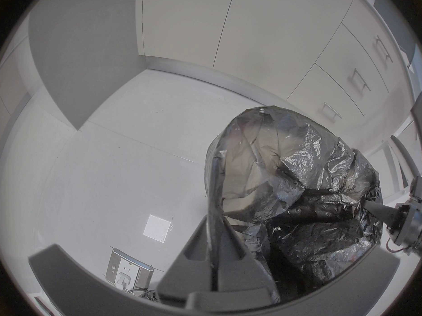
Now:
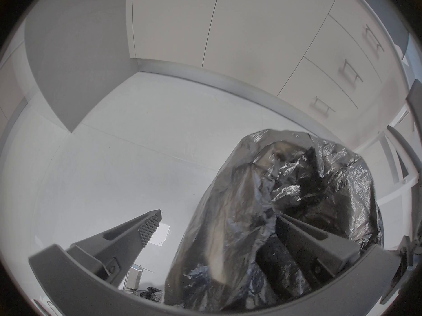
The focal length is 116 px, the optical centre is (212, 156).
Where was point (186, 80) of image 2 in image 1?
[195, 80]
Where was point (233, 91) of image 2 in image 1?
[242, 92]
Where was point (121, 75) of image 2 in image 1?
[129, 73]
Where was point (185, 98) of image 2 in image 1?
[195, 99]
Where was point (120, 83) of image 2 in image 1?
[128, 80]
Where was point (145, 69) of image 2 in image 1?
[154, 66]
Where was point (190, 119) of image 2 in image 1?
[200, 120]
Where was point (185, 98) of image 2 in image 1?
[195, 98]
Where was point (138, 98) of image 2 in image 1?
[147, 96]
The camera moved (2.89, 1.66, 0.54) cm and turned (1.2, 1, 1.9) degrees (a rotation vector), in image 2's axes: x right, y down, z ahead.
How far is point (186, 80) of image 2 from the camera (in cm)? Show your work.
Same point in image 1: (195, 80)
Lens distortion: too large to triangulate
Estimated depth ≈ 56.7 cm
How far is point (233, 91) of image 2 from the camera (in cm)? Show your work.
Same point in image 1: (242, 92)
Lens distortion: too large to triangulate
Estimated depth ≈ 58.0 cm
